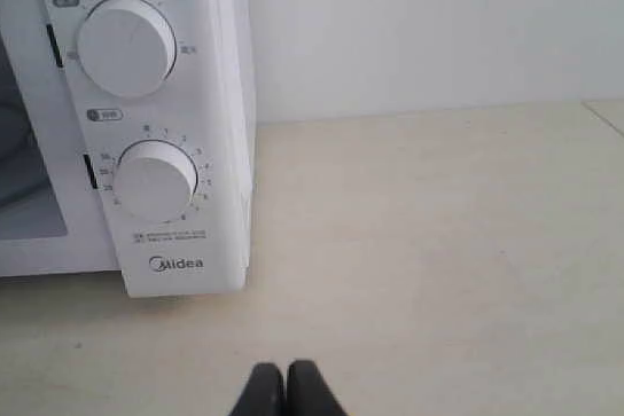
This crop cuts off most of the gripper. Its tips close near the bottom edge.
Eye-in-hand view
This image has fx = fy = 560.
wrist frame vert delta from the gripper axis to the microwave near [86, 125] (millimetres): 28 up
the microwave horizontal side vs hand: left
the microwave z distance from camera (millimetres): 313
